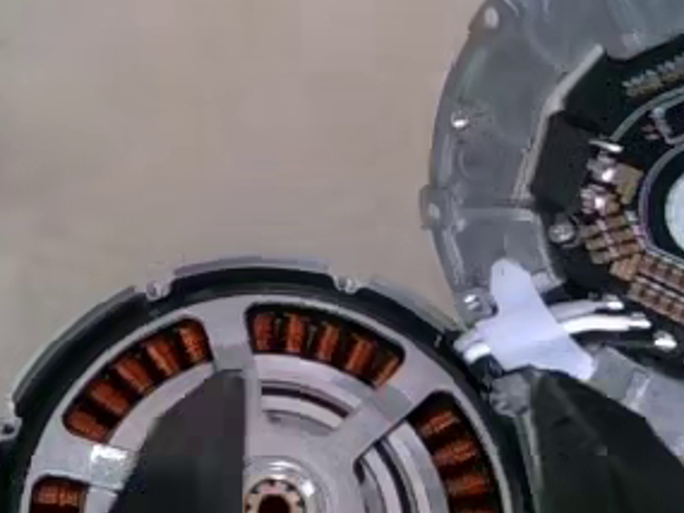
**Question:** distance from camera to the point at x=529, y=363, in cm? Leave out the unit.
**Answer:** 14.6

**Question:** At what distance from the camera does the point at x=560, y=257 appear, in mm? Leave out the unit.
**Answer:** 146

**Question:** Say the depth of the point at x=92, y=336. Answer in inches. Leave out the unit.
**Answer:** 5.6

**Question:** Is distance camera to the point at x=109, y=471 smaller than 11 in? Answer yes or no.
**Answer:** Yes.

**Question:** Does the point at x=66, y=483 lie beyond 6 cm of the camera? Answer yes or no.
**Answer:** Yes.

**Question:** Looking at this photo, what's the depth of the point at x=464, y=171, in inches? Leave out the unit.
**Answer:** 5.8

